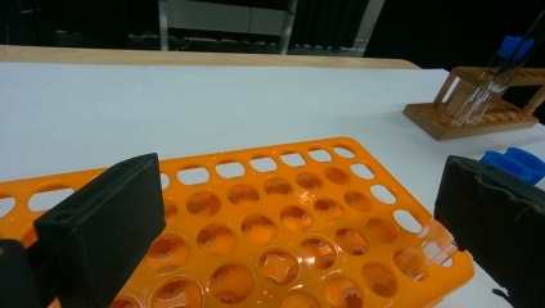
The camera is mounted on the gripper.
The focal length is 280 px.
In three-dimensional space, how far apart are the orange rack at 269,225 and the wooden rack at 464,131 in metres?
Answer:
0.343 metres
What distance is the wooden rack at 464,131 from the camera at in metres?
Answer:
0.368 metres
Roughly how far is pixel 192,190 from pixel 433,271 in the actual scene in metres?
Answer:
0.134 metres
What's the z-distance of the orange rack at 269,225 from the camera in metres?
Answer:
0.151 metres
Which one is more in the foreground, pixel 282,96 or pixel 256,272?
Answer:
pixel 256,272
